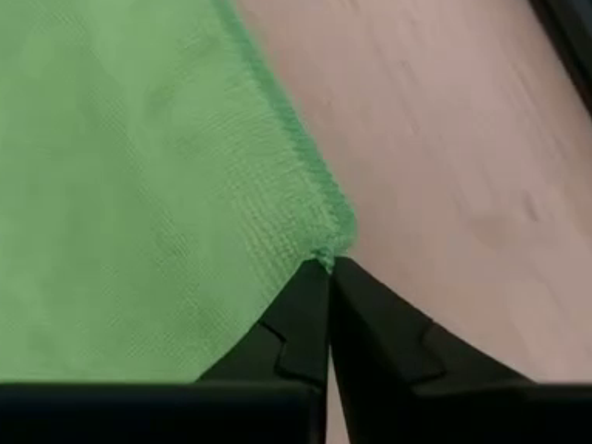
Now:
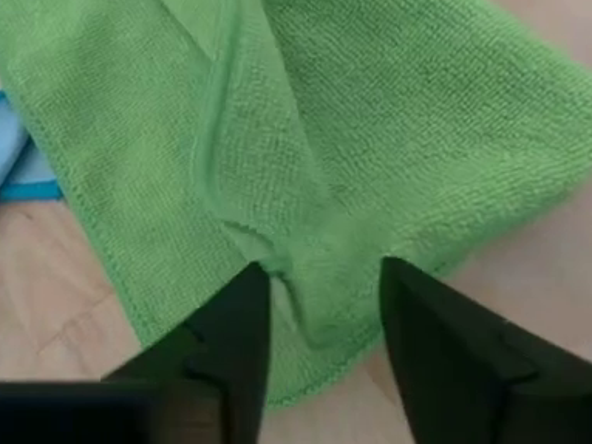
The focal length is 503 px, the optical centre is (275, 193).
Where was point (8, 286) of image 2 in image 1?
out of view
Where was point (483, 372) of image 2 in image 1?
on the gripper
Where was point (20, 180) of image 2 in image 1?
out of view
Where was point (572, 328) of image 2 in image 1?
out of view
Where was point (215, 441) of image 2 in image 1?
on the gripper
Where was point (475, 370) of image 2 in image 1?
on the gripper
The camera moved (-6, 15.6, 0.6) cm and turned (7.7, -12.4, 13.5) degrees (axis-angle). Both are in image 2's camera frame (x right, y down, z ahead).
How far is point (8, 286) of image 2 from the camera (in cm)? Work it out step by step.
In image 1: out of view, so can't triangulate
Depth by eye ≈ 18.7 cm
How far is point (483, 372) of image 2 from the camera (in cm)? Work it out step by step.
In image 1: it moves with the camera, so can't triangulate
Depth by eye ≈ 6.3 cm
